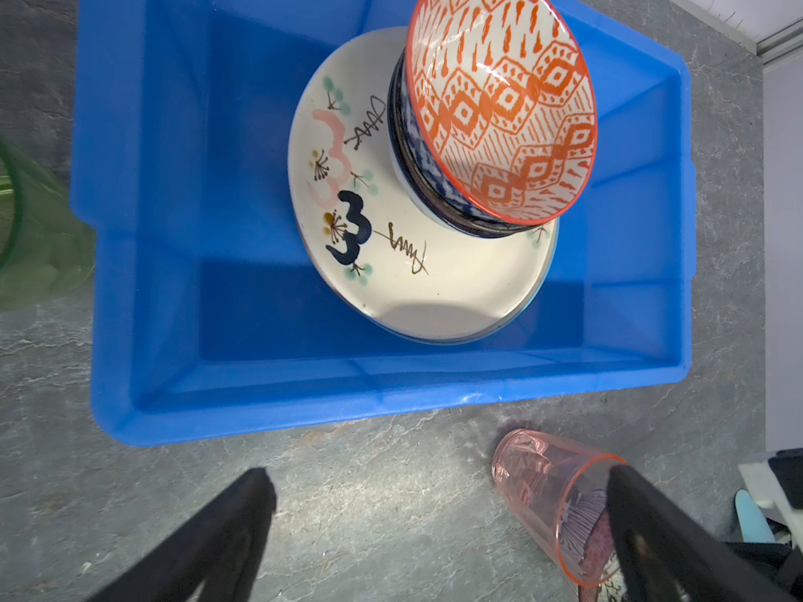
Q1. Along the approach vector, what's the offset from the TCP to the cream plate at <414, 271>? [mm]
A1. 160 millimetres

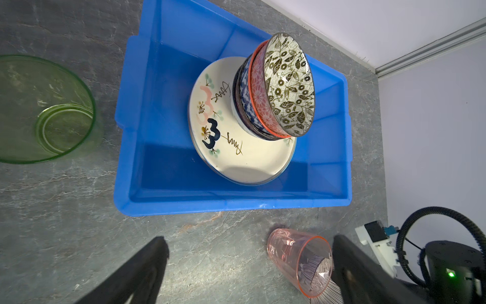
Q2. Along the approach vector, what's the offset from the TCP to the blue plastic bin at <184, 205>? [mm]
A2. 75 millimetres

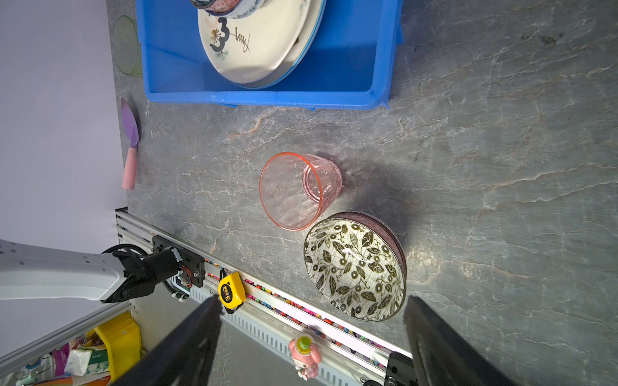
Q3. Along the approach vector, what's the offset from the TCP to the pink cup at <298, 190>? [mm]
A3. 227 millimetres

